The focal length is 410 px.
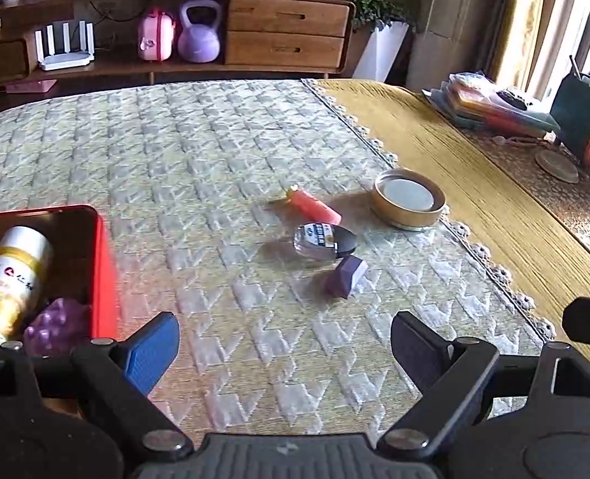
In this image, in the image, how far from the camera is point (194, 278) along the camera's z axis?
0.31 metres

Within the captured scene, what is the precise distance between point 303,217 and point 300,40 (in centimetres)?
140.9

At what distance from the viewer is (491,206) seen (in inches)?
17.55

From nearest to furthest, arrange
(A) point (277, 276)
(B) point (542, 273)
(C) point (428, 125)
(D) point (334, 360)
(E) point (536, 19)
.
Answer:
(D) point (334, 360), (A) point (277, 276), (B) point (542, 273), (C) point (428, 125), (E) point (536, 19)

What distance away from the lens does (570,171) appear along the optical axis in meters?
0.55

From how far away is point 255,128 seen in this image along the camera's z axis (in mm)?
504

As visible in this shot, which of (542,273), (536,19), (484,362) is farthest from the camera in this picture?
(536,19)

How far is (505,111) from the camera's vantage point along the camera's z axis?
1.952 feet

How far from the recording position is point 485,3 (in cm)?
145.9

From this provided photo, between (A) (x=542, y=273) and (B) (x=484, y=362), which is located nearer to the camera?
(B) (x=484, y=362)

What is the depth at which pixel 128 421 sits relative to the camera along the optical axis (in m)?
0.06

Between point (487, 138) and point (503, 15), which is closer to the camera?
point (487, 138)

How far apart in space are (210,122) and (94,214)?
27.6cm

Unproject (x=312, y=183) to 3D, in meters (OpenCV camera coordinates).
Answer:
(0.019, -0.058, 0.429)

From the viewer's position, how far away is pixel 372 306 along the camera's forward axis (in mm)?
313

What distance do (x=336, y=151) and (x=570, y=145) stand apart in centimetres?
44.3

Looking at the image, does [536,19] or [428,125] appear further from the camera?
[536,19]

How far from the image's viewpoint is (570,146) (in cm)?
58.8

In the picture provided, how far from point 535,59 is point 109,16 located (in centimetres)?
192.1

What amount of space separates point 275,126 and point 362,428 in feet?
1.27

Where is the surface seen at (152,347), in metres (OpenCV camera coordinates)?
(-0.041, 0.032, 0.113)

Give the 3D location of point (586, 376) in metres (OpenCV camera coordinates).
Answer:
(0.064, 0.031, 0.071)
